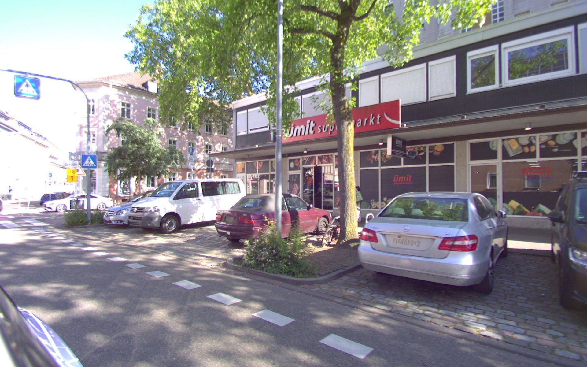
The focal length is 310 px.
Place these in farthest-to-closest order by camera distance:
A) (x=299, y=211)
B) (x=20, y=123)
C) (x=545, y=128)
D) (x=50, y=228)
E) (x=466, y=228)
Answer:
(x=20, y=123) → (x=50, y=228) → (x=545, y=128) → (x=299, y=211) → (x=466, y=228)

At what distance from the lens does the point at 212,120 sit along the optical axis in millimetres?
35101

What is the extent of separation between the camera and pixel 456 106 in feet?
39.0

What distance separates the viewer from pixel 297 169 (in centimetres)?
1711

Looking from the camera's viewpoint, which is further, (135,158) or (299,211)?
(135,158)

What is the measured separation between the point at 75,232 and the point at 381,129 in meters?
12.0

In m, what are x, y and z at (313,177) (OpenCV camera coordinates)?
(1.33, -0.25, 16.43)

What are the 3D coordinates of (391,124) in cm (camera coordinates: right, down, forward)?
(382, -210, 1139)

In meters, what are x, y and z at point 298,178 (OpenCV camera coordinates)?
(0.52, -0.20, 17.06)

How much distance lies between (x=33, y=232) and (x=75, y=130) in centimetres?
2445

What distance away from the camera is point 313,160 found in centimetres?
1640

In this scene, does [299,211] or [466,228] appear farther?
[299,211]

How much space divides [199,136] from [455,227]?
37973 millimetres

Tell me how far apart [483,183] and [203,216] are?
40.5 feet

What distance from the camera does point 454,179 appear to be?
11912mm

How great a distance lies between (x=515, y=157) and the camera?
34.8ft

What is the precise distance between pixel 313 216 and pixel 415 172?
5.87 meters

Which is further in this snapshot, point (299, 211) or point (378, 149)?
point (378, 149)

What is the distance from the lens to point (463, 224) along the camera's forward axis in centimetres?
399

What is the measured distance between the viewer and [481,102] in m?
11.4

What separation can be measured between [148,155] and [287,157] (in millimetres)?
7387

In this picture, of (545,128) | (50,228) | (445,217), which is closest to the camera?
(445,217)

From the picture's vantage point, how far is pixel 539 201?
1018 cm
